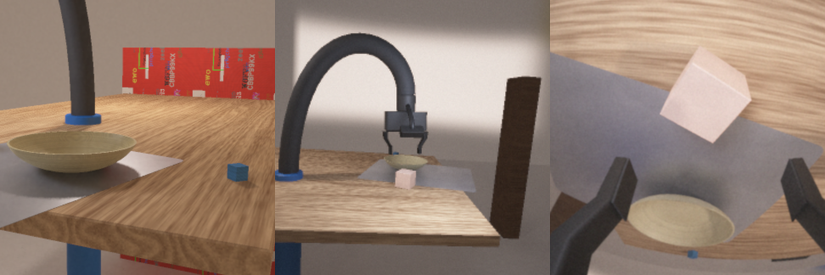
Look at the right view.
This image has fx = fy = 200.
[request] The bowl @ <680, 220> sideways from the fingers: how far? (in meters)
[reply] 0.057m to the left
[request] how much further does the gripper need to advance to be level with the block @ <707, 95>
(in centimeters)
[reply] 5.6cm
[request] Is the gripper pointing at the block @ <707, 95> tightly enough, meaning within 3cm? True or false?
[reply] True
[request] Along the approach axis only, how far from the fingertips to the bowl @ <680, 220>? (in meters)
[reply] 0.099m
